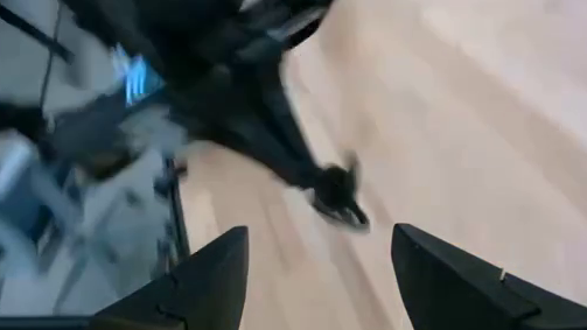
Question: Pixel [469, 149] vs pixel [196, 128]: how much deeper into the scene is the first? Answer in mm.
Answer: ~191 millimetres.

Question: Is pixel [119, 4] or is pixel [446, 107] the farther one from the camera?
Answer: Pixel [446, 107].

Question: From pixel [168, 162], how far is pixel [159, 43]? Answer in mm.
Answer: ~424 millimetres.

